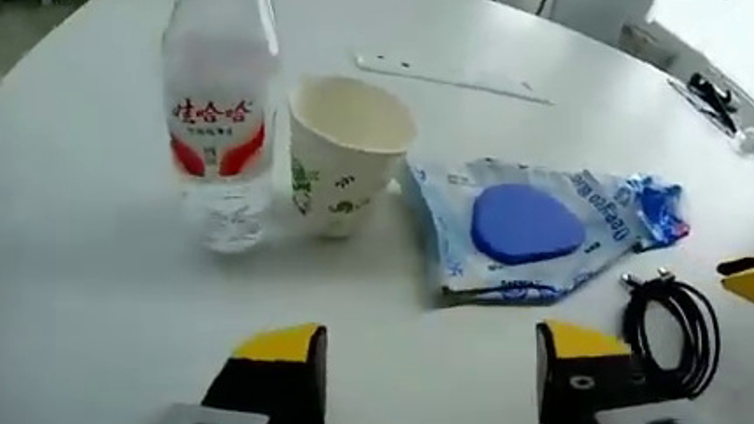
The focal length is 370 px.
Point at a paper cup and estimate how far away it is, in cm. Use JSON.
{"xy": [353, 128], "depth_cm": 21.1}
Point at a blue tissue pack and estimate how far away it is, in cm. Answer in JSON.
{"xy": [625, 216], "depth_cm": 32.2}
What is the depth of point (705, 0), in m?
1.94
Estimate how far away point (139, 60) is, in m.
0.29
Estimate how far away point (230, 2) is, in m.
0.11
